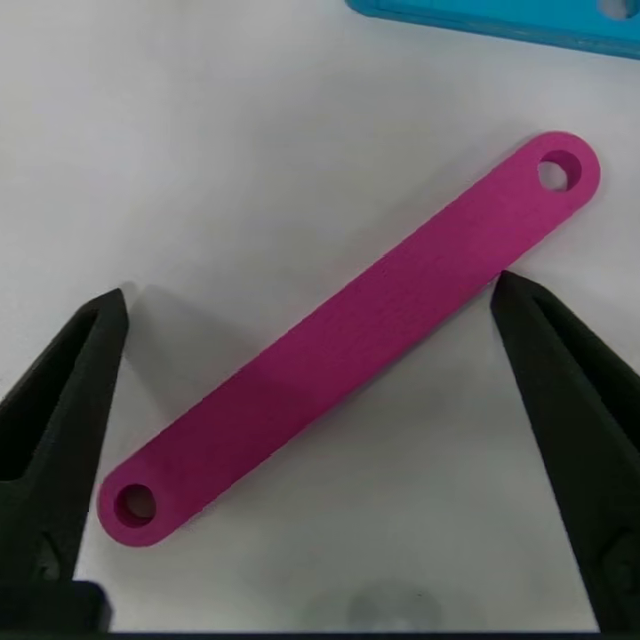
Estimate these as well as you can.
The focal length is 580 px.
Q: From end to end, how long is the pink strip at (x=455, y=254)?
A: My estimate is 12.8 centimeters.
Q: I need the width of the pink strip at (x=455, y=254).
A: 1.8 centimeters or so.
Q: How far into the scene is the pink strip at (x=455, y=254), counting from the camera?
A: Approximately 12.0 centimeters.
